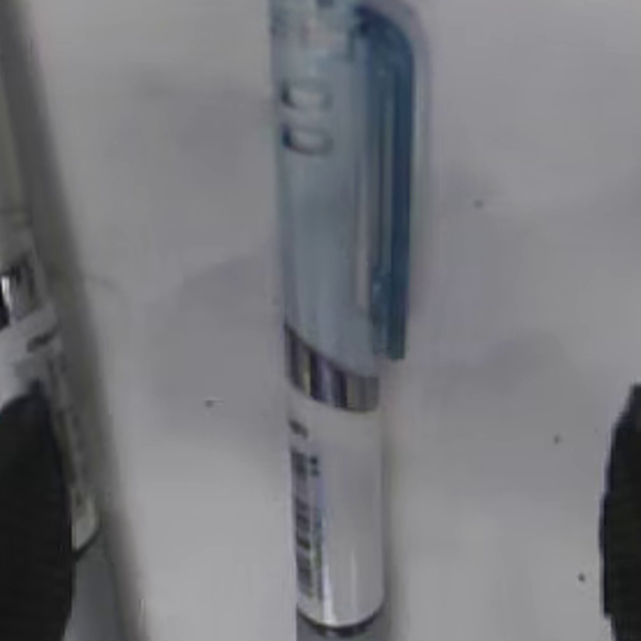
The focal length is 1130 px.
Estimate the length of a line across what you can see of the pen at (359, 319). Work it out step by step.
Physical size ≈ 1.5 cm
Opposite edges: (285, 322), (405, 318)
Size in the image = √((405 - 285)² + (322 - 318)²) = 120 px
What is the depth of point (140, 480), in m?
0.155
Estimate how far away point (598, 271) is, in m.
0.138
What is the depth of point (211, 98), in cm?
13.4
